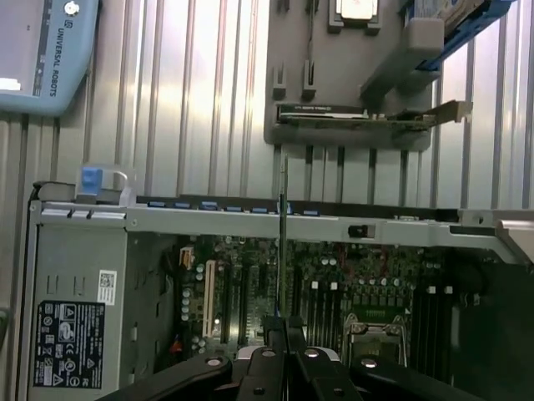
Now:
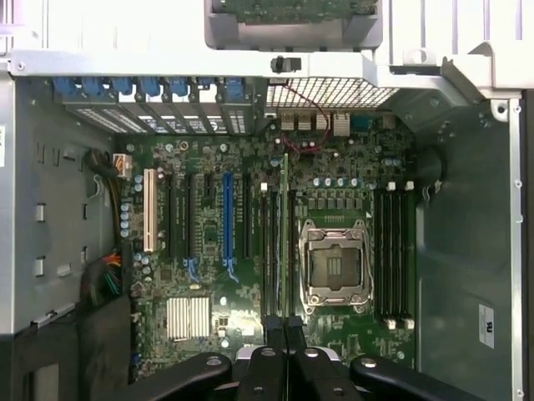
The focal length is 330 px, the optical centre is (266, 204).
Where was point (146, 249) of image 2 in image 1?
[204, 334]
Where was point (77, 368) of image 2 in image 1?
out of view
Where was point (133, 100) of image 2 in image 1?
hidden
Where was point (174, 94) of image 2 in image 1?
hidden
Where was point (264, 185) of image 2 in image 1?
[315, 283]
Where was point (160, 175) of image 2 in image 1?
[220, 268]
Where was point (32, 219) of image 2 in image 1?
[129, 342]
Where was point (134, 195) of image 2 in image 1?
[195, 281]
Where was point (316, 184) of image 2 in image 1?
[361, 281]
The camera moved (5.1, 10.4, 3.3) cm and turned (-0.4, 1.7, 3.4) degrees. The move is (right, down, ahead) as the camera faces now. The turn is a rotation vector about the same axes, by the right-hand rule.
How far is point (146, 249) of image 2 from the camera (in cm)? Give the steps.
In image 1: (204, 334)
Lens distortion: small
With the camera's turn undone = (204, 334) rotated by (0.4, -1.7, -3.4) degrees = (202, 336)
Disparity in y = 336 - 249 = 87 px
Pixels from centre = 336 - 204 = 132 px
Depth = (focal length · move down - pixels from centre · move ahead) / disparity = (330 · 10.4 - 132 · 3.3) / 87 = (3432 - 435.6) / 87 = 2996.4 / 87 = 34.4 cm
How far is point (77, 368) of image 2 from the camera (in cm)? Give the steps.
In image 1: out of view, so can't triangulate
Depth ≈ 23.6 cm
